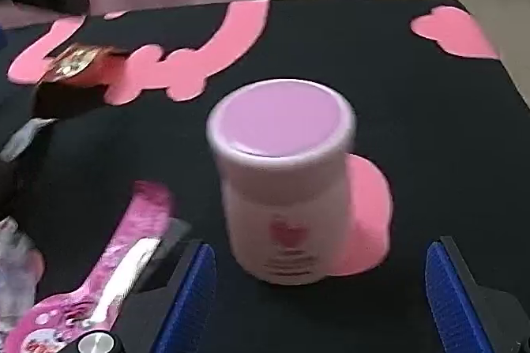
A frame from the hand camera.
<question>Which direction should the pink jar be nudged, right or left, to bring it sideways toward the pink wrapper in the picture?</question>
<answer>Left.</answer>
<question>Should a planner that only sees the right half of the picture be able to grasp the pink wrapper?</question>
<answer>No.</answer>
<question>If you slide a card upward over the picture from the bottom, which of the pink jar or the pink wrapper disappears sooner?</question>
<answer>The pink wrapper.</answer>
